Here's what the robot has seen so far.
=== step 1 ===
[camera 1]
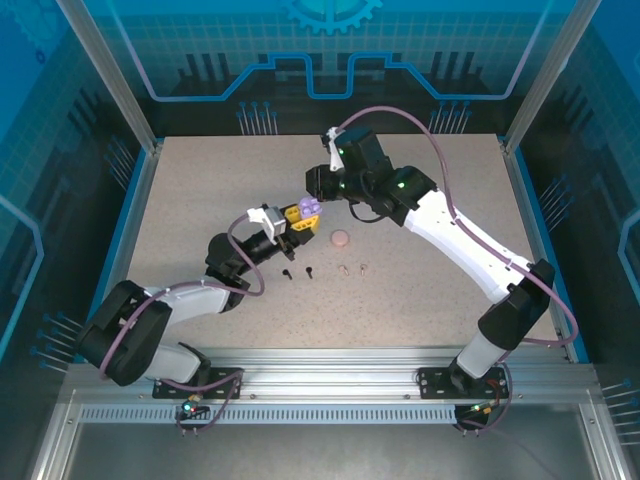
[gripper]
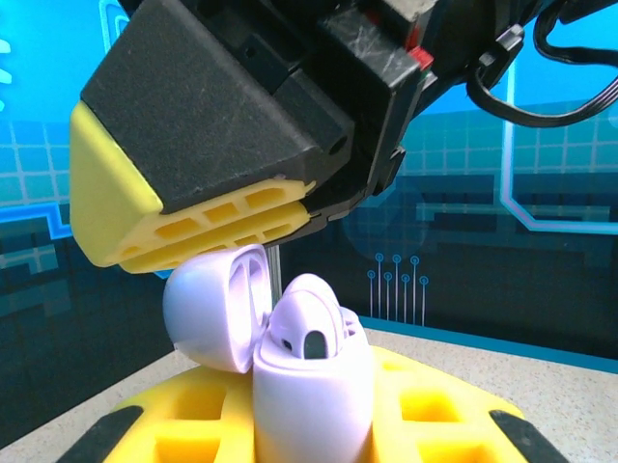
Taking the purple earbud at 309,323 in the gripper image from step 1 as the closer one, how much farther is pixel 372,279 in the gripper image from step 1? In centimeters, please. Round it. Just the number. 74
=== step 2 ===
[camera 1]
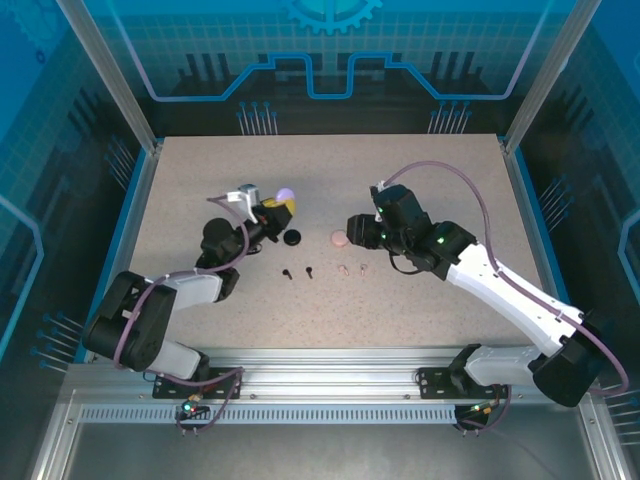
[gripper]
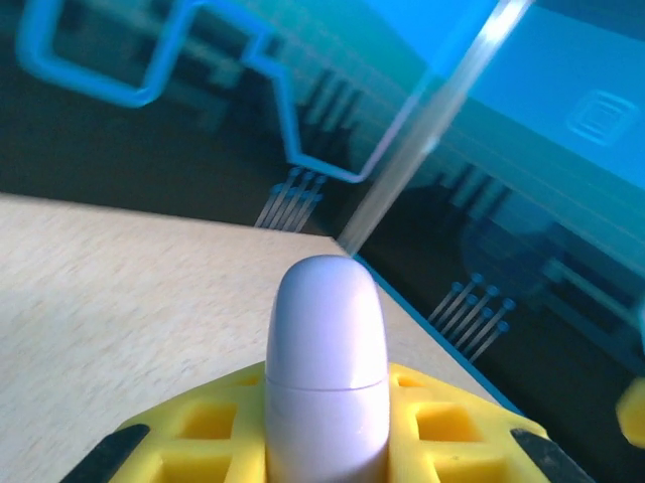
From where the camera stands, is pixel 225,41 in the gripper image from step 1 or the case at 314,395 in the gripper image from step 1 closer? case at 314,395 in the gripper image from step 1
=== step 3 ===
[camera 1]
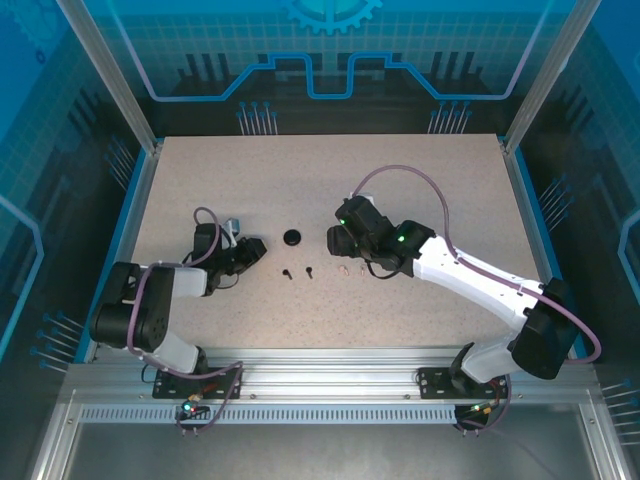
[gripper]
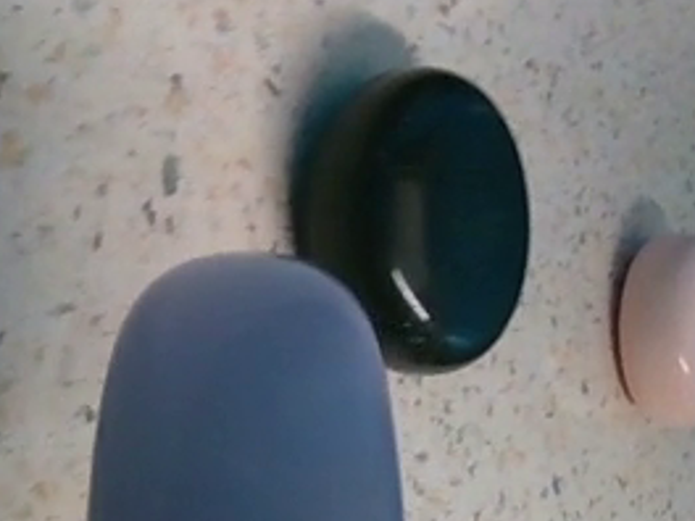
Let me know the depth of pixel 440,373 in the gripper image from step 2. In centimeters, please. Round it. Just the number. 63
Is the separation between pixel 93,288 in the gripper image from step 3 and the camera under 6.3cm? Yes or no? no
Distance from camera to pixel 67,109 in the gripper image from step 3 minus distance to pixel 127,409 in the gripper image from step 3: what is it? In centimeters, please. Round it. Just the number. 6
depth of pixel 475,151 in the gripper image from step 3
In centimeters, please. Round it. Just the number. 17
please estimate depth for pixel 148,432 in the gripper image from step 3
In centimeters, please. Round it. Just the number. 6
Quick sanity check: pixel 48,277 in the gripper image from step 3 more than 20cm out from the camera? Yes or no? no
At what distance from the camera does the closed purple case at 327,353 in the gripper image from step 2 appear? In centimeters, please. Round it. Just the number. 6
